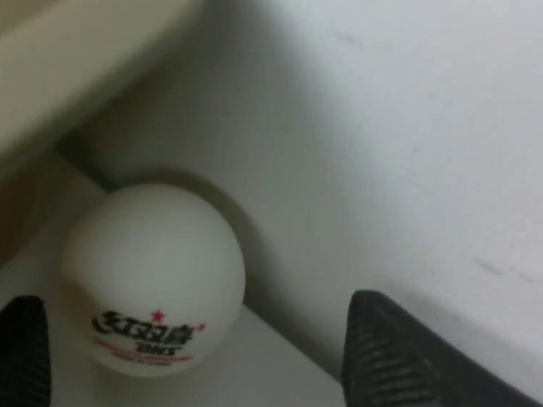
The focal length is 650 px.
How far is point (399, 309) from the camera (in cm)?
10.6
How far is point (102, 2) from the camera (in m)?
0.08
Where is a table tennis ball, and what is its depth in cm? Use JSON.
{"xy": [152, 259], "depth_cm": 12.3}
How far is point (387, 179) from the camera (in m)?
0.12
